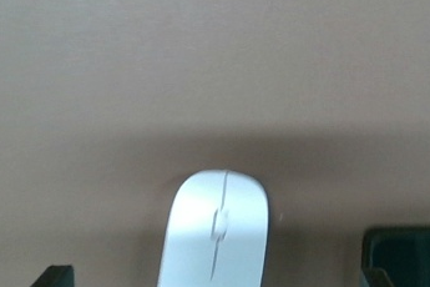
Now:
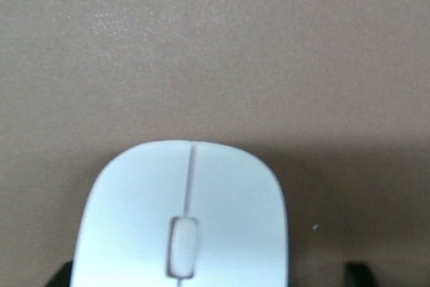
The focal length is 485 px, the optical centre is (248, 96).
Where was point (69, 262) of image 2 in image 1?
[158, 223]
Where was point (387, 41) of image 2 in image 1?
[325, 122]
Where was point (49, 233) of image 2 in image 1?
[148, 208]
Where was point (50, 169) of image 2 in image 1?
[151, 176]
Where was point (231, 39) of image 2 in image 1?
[247, 116]
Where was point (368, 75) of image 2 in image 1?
[314, 138]
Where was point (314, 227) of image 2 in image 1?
[281, 212]
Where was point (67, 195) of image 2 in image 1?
[159, 189]
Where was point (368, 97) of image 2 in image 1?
[313, 149]
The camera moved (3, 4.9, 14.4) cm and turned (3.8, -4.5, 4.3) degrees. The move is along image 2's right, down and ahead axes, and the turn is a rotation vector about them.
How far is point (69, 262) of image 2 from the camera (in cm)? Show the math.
Match in image 1: (158, 223)
Lens distortion: small
With the camera's turn undone = (158, 223) rotated by (-3.8, 4.5, -4.3) degrees = (207, 262)
Parallax in x = 207 - 69 = 138 px
Pixels from centre = 207 - 248 = -41 px
Depth = (focal length · move right - pixels from centre · move ahead) / parallax = (485 · 3 - (-41) · 14.4) / 138 = (1455 - (-590.4)) / 138 = 2045.4 / 138 = 14.8 cm
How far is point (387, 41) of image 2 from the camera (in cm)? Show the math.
Match in image 1: (325, 122)
Lens distortion: small
With the camera's turn undone = (325, 122) rotated by (-3.8, 4.5, -4.3) degrees = (368, 148)
Parallax in y = 148 - 41 = 107 px
Pixels from centre = 148 - 96 = 52 px
Depth = (focal length · move down - pixels from centre · move ahead) / parallax = (485 · 4.9 - 52 · 14.4) / 107 = (2376.5 - 748.8) / 107 = 1627.7 / 107 = 15.2 cm
